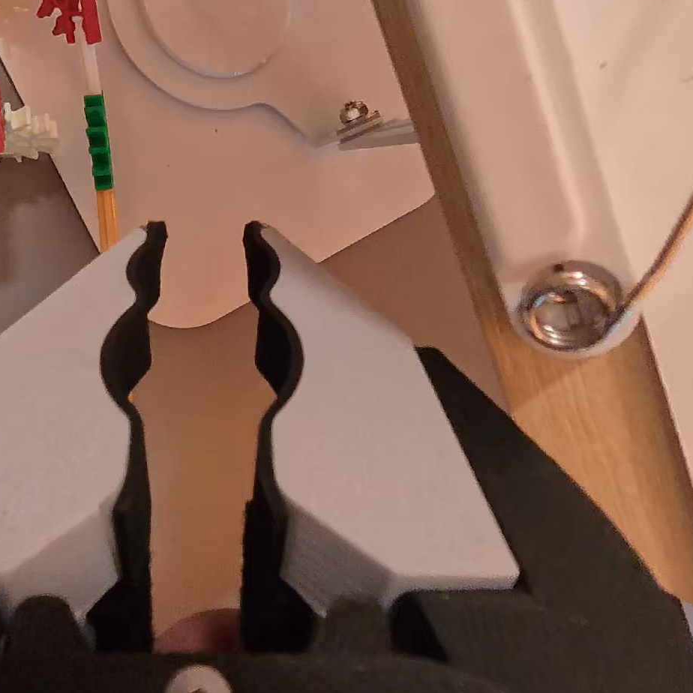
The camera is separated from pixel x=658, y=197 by 0.096 m.
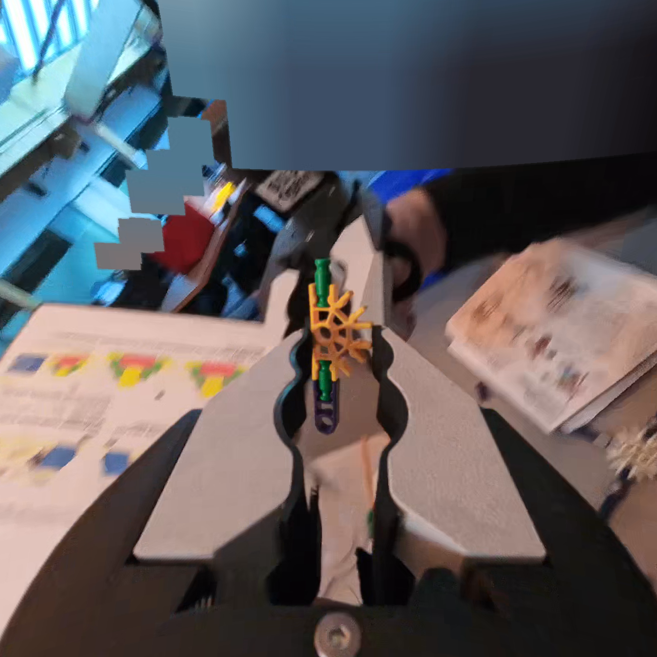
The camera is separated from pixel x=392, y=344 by 0.119 m.
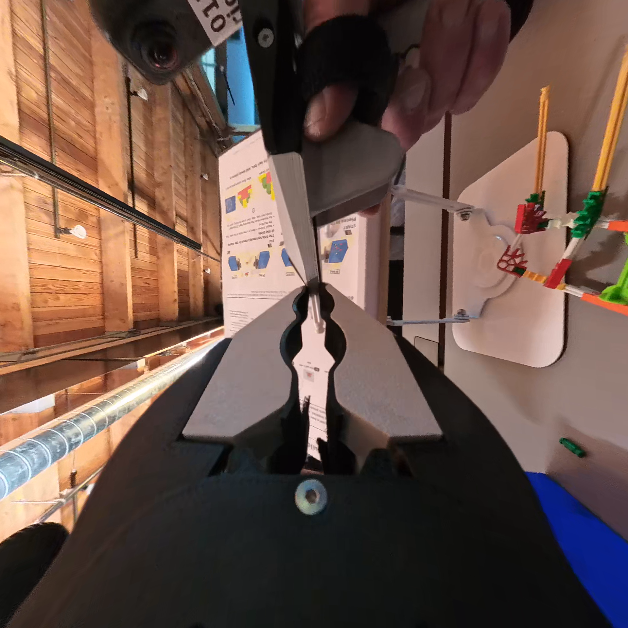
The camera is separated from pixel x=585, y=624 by 0.039 m.
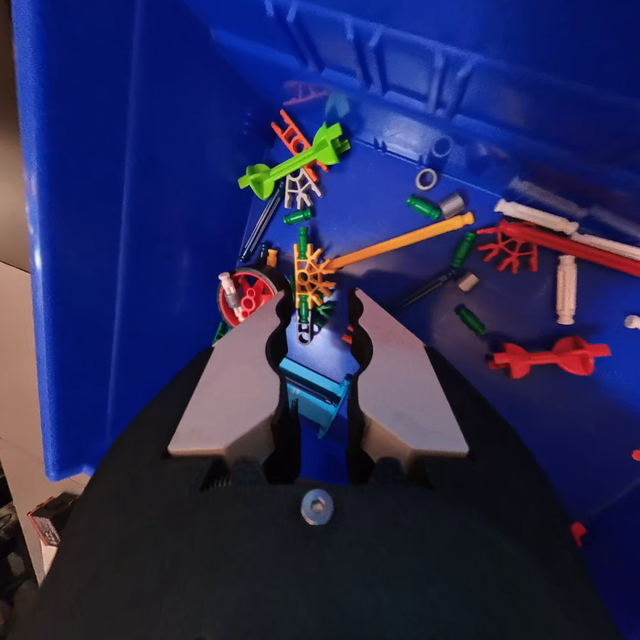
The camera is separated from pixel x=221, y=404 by 0.073 m.
